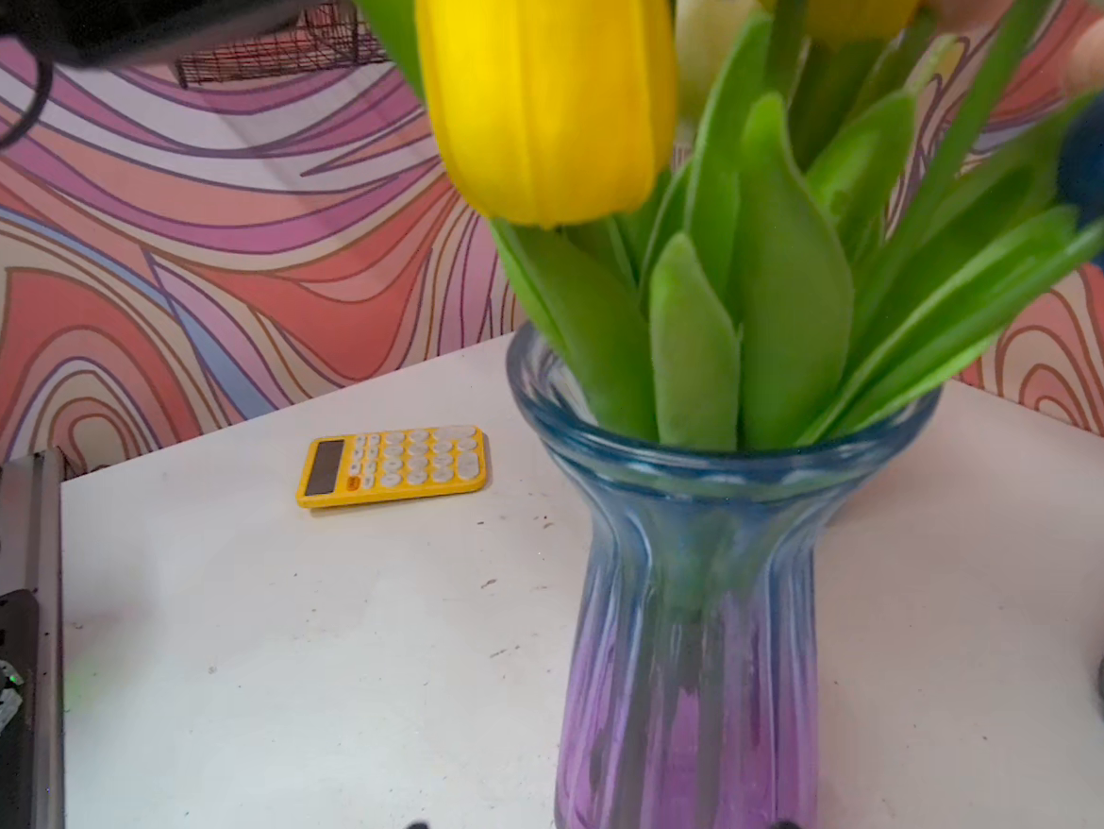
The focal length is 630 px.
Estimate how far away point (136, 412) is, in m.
0.599
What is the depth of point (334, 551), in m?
0.446
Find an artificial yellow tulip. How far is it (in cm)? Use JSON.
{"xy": [548, 61], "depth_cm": 7.9}
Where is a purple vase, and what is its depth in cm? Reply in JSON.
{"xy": [687, 753], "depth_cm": 19.3}
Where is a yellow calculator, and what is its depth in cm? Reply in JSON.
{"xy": [397, 463], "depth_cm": 50.5}
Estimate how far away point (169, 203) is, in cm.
54.5
